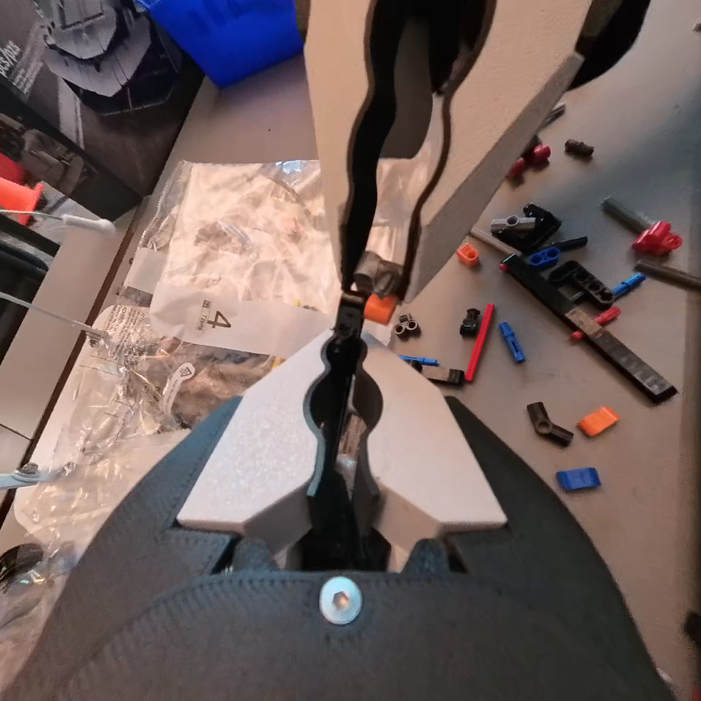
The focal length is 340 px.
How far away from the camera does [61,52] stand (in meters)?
0.339

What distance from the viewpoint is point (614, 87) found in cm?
21.8

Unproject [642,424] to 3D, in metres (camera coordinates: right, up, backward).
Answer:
(0.131, -0.034, -0.153)

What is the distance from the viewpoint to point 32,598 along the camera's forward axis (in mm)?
236

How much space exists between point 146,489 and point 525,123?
11.5 centimetres

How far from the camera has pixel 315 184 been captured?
25.6 cm

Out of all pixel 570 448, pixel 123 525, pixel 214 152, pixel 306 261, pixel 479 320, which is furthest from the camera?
pixel 214 152

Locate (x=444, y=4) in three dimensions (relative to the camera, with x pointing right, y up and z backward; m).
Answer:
(0.027, 0.101, -0.105)

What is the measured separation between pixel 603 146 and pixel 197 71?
50.6 centimetres

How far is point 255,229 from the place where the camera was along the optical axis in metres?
0.273

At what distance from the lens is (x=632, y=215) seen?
182 millimetres

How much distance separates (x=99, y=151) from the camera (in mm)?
376

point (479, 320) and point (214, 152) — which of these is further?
point (214, 152)

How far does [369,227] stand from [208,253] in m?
0.208

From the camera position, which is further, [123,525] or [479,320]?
[479,320]

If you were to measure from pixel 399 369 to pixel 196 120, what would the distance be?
497mm

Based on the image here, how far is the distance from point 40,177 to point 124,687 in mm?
517

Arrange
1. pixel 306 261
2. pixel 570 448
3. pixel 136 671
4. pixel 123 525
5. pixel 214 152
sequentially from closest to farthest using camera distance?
1. pixel 136 671
2. pixel 123 525
3. pixel 570 448
4. pixel 306 261
5. pixel 214 152

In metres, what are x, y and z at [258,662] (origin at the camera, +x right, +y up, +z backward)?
(-0.012, -0.040, -0.041)

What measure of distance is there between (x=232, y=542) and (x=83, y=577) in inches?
0.93

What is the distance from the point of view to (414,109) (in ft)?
0.399

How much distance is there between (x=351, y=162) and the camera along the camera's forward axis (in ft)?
0.311
